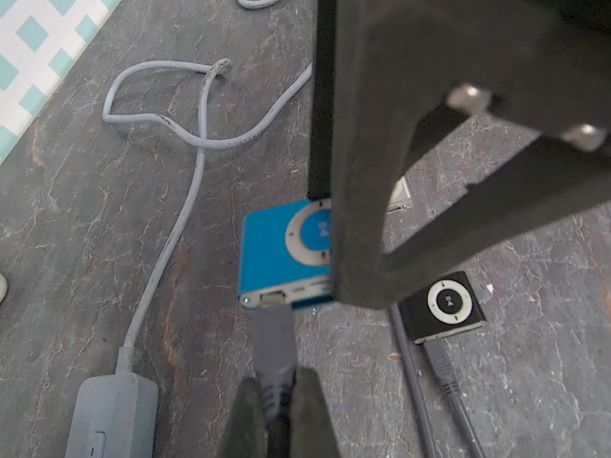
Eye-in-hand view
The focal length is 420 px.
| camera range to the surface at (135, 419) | 25.6 cm |
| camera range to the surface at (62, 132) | 43.0 cm |
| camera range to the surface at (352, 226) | 8.9 cm |
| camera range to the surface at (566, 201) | 8.1 cm |
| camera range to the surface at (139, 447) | 25.7 cm |
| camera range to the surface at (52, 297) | 34.1 cm |
